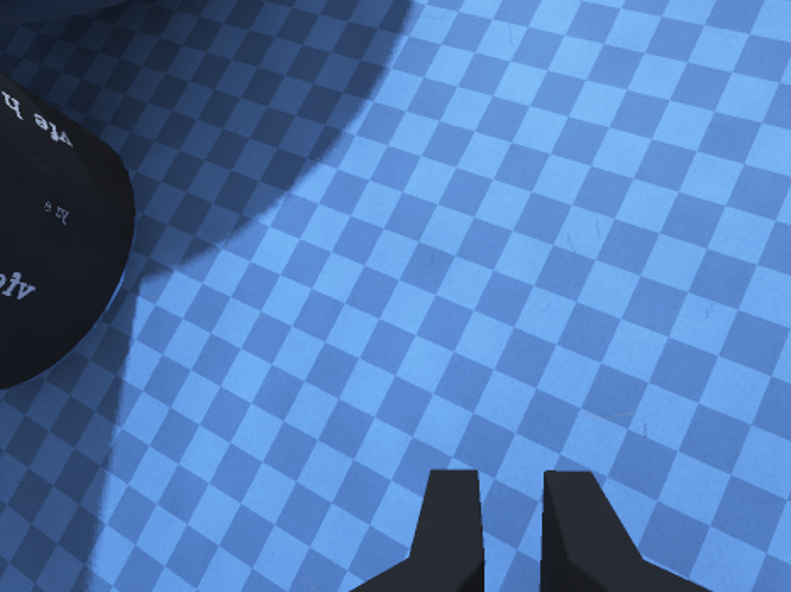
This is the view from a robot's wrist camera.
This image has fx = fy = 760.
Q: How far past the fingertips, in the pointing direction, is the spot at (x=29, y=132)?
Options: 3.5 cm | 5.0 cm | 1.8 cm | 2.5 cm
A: 5.0 cm
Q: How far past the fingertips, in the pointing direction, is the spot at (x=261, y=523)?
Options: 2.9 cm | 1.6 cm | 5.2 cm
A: 2.9 cm
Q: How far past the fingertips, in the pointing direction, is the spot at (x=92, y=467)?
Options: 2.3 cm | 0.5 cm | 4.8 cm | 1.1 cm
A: 4.8 cm
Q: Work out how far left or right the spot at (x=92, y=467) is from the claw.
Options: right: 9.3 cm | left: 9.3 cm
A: left: 9.3 cm
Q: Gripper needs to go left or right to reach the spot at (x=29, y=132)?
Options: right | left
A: left
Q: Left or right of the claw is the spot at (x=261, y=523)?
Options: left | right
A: left
